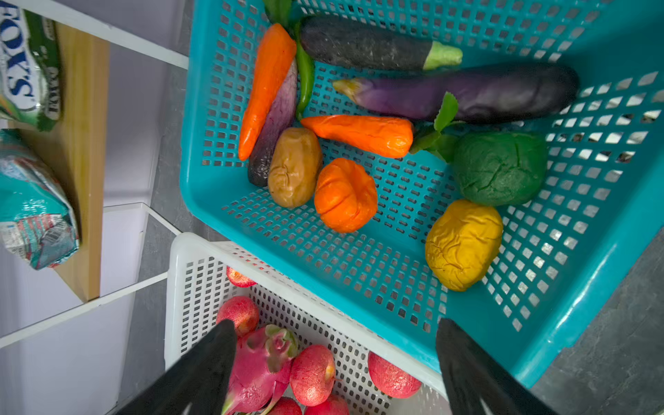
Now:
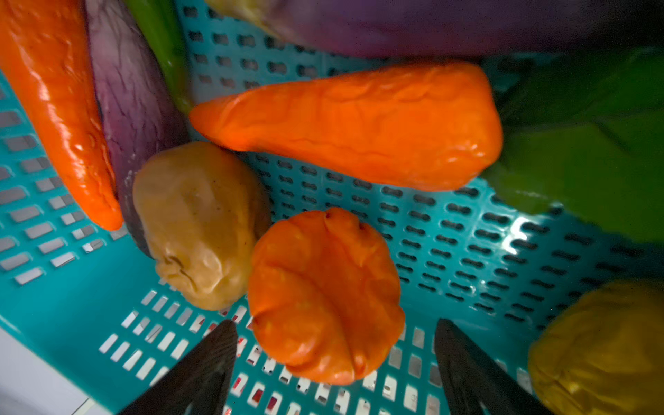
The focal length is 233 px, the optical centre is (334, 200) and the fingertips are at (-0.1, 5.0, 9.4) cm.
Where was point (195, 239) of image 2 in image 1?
[299, 160]
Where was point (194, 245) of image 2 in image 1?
[297, 163]
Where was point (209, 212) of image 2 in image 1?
[308, 152]
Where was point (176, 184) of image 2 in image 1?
[300, 138]
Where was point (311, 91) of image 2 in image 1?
[361, 118]
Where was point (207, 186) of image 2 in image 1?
[309, 143]
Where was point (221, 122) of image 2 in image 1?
[322, 122]
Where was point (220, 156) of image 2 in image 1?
[314, 135]
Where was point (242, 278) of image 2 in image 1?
[306, 188]
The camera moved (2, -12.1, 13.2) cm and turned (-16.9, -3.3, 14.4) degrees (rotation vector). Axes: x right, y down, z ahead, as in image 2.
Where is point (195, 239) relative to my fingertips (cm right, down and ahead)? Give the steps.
In image 1: (299, 160)
Lens distortion: small
Corrected for the turn = (299, 160) rotated by (16.9, 3.3, -14.4) degrees = (291, 94)
Shift in y = 94 - 239 = -145 px
Pixels from centre = 94 - 200 = -106 px
Depth = (focal length * move down - pixels from centre * move ahead) / shift = (233 * (-12.1) - (-106) * 13.2) / (-145) = (-2819.3 - (-1399.2)) / (-145) = -1420.1 / (-145) = 9.8 cm
Right of the camera ≈ -5.9 cm
Down from the camera ≈ 1.5 cm
Offset = (right, down, depth) - fingertips = (-5.9, 1.5, 9.8) - (-0.1, 5.0, 9.4) = (-5.8, -3.5, 0.4) cm
Between the fingers? no
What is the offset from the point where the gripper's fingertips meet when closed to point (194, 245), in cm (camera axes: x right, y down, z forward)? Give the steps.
In image 1: (297, 163)
Lens distortion: small
Corrected for the turn = (297, 163) rotated by (16.9, 3.3, -14.4) degrees = (290, 98)
Shift in y = 98 - 245 = -147 px
Pixels from centre = 98 - 200 = -102 px
Depth = (focal length * move down - pixels from centre * move ahead) / shift = (233 * (-12.1) - (-102) * 13.2) / (-147) = (-2819.3 - (-1346.4)) / (-147) = -1472.9 / (-147) = 10.0 cm
Right of the camera = (x - centre x) * depth / focal length = (194 - 334) * 10.0 / 233 = -6.0 cm
Down from the camera = (y - centre y) * depth / focal length = (245 - 200) * 10.0 / 233 = 1.9 cm
Offset = (right, down, depth) - fingertips = (-6.0, 1.9, 10.0) - (-0.1, 5.0, 9.4) = (-5.9, -3.1, 0.6) cm
Between the fingers? no
